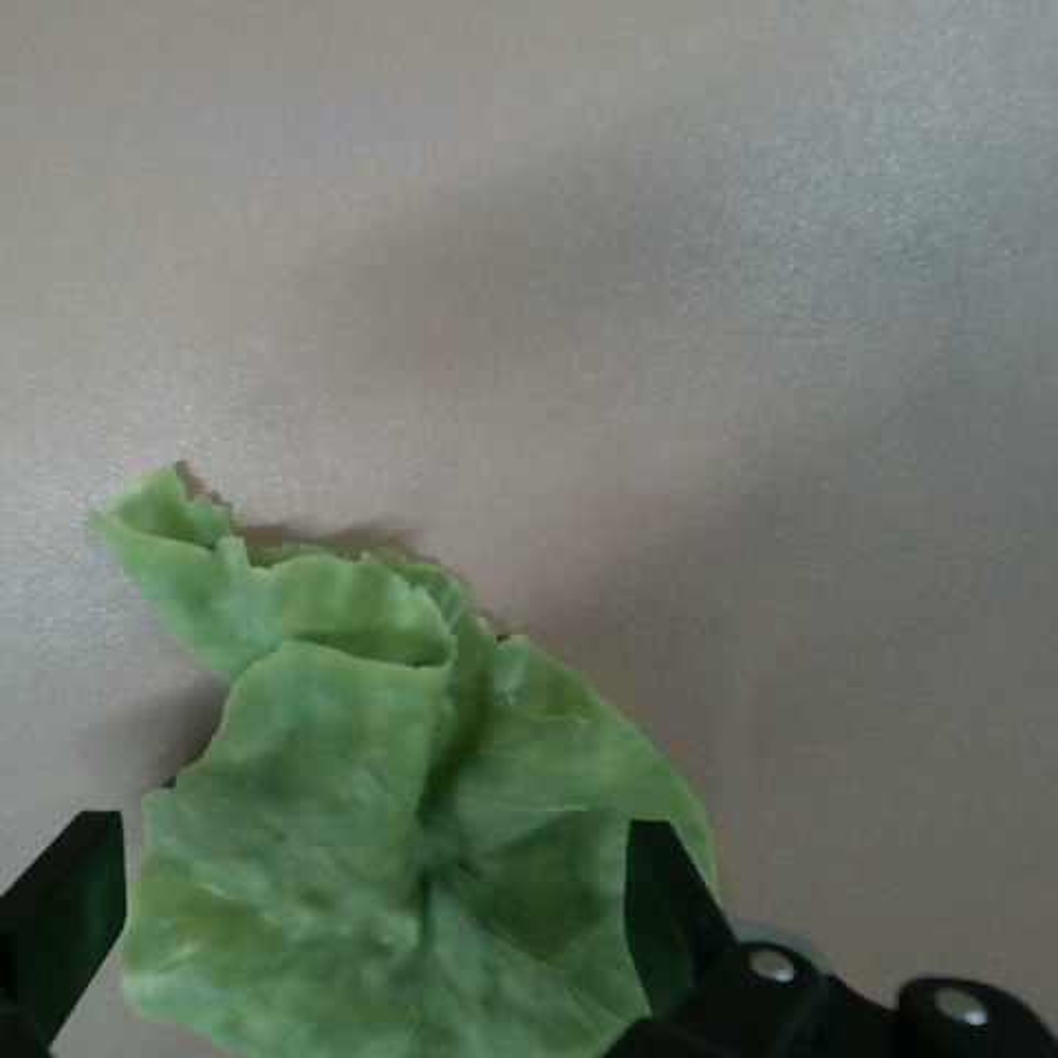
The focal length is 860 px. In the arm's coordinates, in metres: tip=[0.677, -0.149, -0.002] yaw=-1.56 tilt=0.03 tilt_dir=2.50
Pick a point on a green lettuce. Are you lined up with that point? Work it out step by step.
Green lettuce: pixel (382, 876)
Going straight down, the gripper lands at: (376, 861)
Offset right in the image ~ 0.002 m
Offset up in the image ~ 0.004 m
Image right, in the arm's axes = (cos(yaw), sin(yaw)) = (cos(-1.56), sin(-1.56)) = (0.011, -1.000)
Image up, in the arm's axes = (-sin(yaw), cos(yaw)) = (1.000, 0.011)
Move = offset right * image right + offset up * image up = 0.002 * (0.011, -1.000) + 0.004 * (1.000, 0.011) = (0.004, -0.002) m
Goal = tip + move = (0.677, -0.149) + (0.004, -0.002) = (0.681, -0.151) m
Distance to move = sqrt(0.004**2 + (-0.002)**2) = 0.004 m
Lined up (within 0.02 m)? 0.004 < 0.02, so yes
